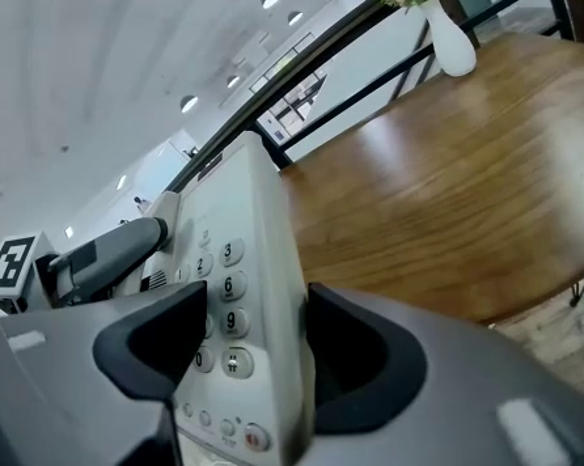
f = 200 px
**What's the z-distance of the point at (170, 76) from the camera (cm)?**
366.7 cm or so.

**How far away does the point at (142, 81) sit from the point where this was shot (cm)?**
Estimated at 316.6 cm.

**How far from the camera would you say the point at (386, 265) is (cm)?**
The depth is 35.5 cm.

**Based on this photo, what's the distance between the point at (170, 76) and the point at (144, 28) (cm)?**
Just about 162.2 cm.

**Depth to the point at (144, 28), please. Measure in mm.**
I'd say 2058 mm.

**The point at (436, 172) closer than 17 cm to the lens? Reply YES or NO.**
NO

